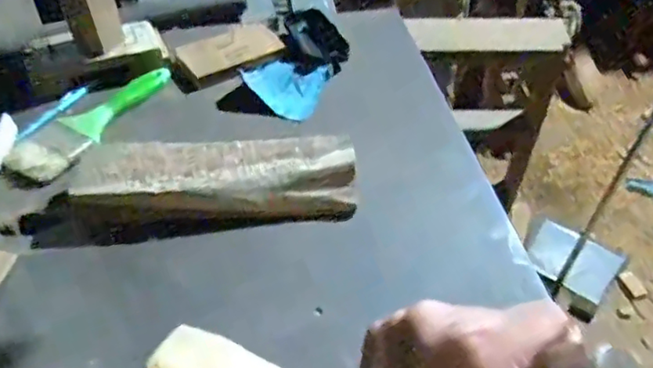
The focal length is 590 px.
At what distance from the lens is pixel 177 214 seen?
0.50m

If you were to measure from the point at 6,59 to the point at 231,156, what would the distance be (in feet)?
1.07

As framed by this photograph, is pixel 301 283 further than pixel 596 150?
No

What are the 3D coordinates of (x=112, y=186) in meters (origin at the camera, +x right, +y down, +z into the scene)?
(-0.183, 0.002, 0.504)

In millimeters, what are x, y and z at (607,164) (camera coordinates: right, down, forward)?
(829, -59, 1741)

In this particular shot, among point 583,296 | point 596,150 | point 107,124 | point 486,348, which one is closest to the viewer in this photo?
point 486,348

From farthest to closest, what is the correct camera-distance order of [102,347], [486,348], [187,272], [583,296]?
[583,296], [187,272], [102,347], [486,348]

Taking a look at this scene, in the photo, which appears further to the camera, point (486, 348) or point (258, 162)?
point (258, 162)

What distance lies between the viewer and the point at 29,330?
1.463ft

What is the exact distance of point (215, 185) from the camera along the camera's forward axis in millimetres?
507

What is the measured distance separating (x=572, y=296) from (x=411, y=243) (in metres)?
0.99

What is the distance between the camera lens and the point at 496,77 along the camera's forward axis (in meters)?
1.43

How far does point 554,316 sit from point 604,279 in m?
1.30

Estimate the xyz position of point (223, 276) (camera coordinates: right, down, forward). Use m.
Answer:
(-0.084, 0.076, 0.484)

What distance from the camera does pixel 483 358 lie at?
0.21 metres

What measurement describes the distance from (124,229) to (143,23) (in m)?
0.31

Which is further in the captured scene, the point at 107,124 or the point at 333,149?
the point at 107,124

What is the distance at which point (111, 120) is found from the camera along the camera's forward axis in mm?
618

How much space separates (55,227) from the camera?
499 mm

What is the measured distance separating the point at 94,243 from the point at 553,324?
1.269ft

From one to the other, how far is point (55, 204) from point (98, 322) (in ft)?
0.39

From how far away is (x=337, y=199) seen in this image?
527 millimetres

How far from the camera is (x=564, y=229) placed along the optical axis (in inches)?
58.69
